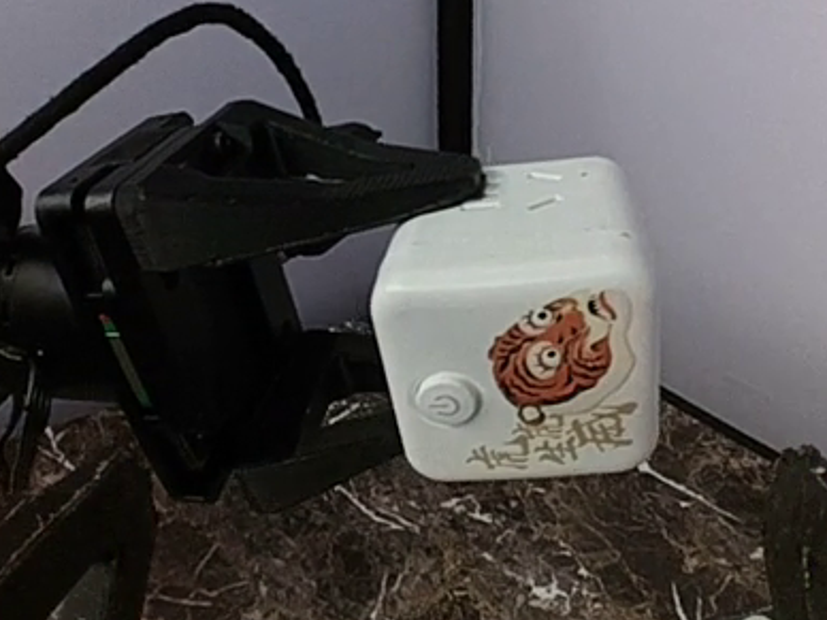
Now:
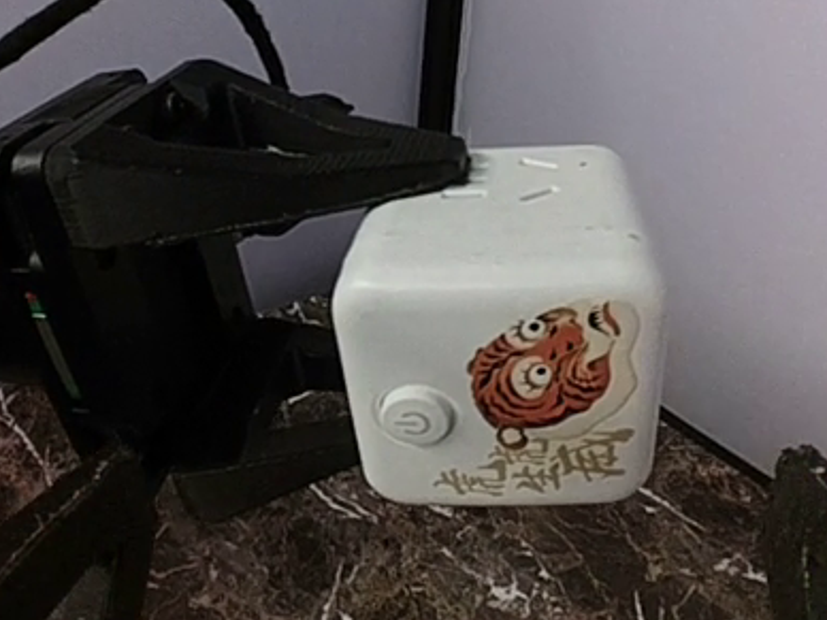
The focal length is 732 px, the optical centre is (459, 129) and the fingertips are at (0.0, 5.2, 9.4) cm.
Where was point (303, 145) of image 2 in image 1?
[338, 172]
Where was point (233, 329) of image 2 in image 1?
[283, 341]
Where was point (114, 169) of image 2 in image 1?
[175, 202]
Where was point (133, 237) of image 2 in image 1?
[195, 260]
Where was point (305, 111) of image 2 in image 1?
[338, 142]
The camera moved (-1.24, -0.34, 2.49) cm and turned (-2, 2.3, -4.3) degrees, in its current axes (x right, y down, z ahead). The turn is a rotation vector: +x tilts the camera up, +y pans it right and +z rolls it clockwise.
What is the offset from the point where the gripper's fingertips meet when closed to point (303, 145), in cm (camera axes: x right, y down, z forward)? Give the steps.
Same point in image 1: (338, 172)
Lens distortion: small
With the camera's turn undone = (338, 172) rotated by (2, -2.3, 4.3) degrees = (306, 136)
Disparity in y = 136 - 145 = -9 px, too small to triangulate
Depth by eye ~ 16.1 cm
Right of the camera = (x - centre x) * depth / focal length = (303 - 459) * 16.1 / 732 = -3.4 cm
Down from the camera = (y - centre y) * depth / focal length = (145 - 129) * 16.1 / 732 = 0.4 cm
From the fingertips = (right, down, depth) - fingertips = (-3.4, 0.4, 16.1) - (0.0, 5.2, 9.4) = (-3.4, -4.8, 6.7) cm
Would closing now pinch that exact spot? no
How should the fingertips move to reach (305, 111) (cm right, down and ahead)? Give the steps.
Same point in image 1: (338, 142)
Lens distortion: small
With the camera's turn undone = (338, 142) rotated by (2, -2.3, 4.3) degrees = (308, 106)
Disparity in y = 106 - 111 = -5 px, too small to triangulate
Depth by eye ~ 16.2 cm
Right of the camera = (x - centre x) * depth / focal length = (305 - 459) * 16.2 / 732 = -3.4 cm
Down from the camera = (y - centre y) * depth / focal length = (111 - 129) * 16.2 / 732 = -0.4 cm
From the fingertips = (right, down, depth) - fingertips = (-3.4, -0.4, 16.2) - (0.0, 5.2, 9.4) = (-3.4, -5.6, 6.8) cm
Would closing now pinch that exact spot? no
